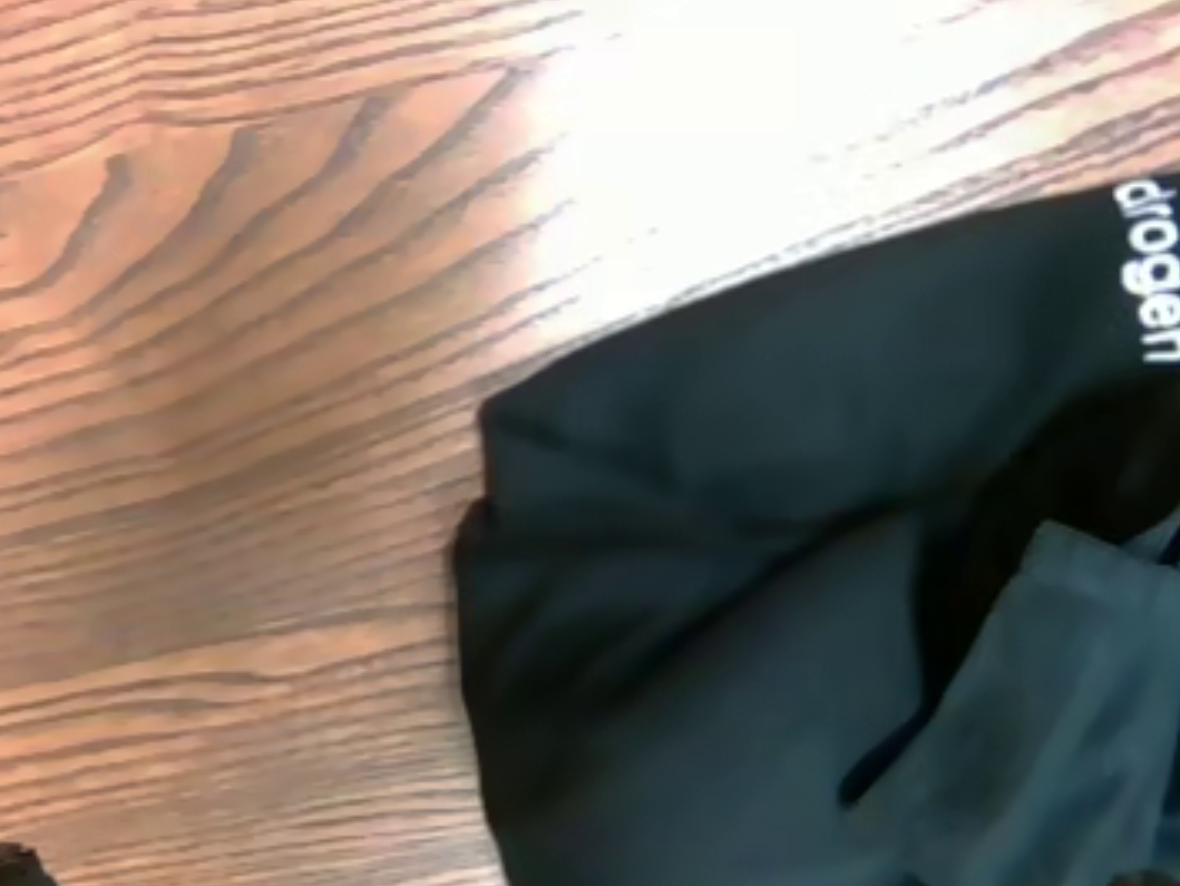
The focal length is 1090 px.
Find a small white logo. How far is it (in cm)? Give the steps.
Pixel: (1151, 275)
Edges: (1145, 180), (1159, 364)
Span in the image = √((1159 − 1145)² + (364 − 180)²) = 185 px
Physical span ≈ 4.3 cm
Distance from the camera = focal length × physical span ÷ span in the image = 1090 × 4.3 ÷ 185 = 25.3 cm
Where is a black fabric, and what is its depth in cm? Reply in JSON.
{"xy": [1047, 556], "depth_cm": 21.4}
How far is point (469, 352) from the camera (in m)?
0.266
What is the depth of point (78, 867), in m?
0.299
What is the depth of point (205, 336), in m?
0.263
